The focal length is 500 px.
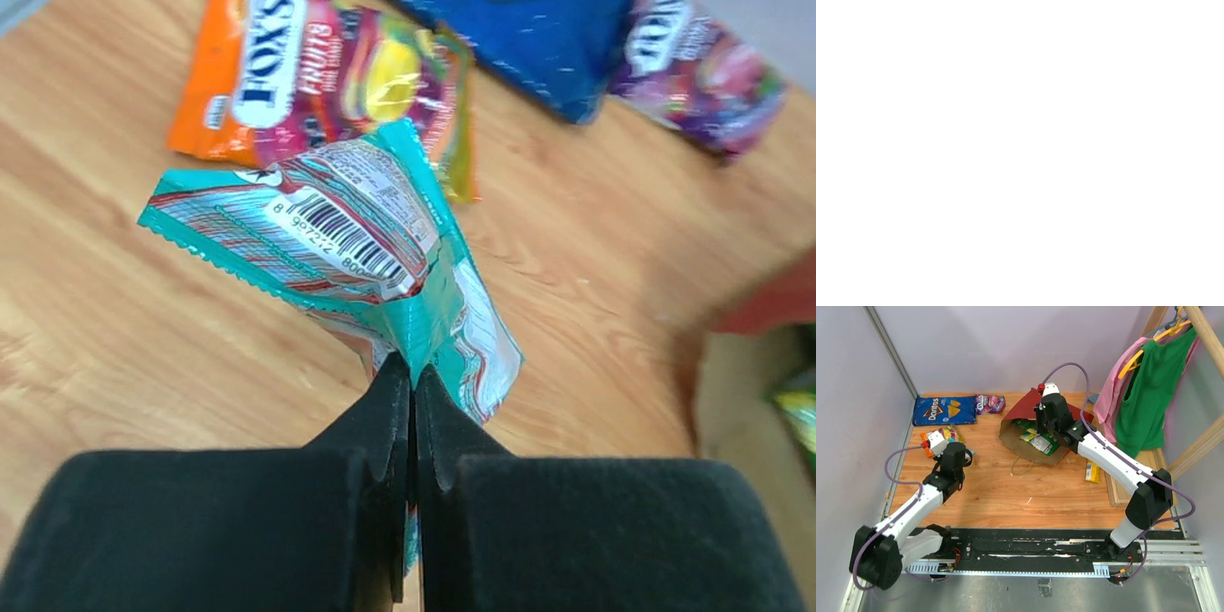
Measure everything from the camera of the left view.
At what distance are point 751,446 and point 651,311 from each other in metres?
0.115

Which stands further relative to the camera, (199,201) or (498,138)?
(498,138)

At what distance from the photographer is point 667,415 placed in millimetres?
329

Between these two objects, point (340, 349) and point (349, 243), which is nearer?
point (349, 243)

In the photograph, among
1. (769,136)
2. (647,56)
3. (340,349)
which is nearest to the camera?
(340,349)

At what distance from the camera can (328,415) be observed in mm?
270

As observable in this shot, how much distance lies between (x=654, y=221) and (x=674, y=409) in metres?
0.137

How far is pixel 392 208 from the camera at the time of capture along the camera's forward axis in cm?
12.7

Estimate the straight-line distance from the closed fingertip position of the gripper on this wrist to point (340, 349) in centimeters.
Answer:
13.8

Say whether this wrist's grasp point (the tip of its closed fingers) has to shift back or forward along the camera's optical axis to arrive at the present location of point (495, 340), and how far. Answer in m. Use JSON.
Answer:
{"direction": "forward", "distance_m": 0.036}

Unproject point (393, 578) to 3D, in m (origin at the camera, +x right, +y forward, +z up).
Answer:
(-0.003, 0.071, -0.038)

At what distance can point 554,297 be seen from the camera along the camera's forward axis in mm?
326

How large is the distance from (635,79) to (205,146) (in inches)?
12.25

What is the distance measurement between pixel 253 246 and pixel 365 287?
0.028 meters

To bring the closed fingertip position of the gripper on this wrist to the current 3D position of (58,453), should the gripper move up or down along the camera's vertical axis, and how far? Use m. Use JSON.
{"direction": "down", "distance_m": 0.049}

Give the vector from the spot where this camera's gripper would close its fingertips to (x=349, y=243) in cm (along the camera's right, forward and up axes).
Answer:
(-1.5, -3.2, 3.4)

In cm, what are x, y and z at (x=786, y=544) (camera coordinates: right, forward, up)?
(24.9, 32.9, -15.6)

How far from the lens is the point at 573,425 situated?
308 millimetres

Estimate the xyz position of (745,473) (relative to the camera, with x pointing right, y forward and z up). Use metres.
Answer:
(0.225, 0.334, -0.111)

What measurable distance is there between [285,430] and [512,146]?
0.786 ft

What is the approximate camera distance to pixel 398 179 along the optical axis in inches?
5.24

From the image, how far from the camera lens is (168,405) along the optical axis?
25.0cm

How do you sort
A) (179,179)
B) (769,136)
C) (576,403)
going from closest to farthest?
(179,179)
(576,403)
(769,136)

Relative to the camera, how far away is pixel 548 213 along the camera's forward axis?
0.341 m

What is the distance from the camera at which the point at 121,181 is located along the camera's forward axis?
27.0 cm

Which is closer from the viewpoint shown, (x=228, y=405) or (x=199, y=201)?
(x=199, y=201)

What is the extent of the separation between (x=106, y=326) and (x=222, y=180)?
7.23 inches
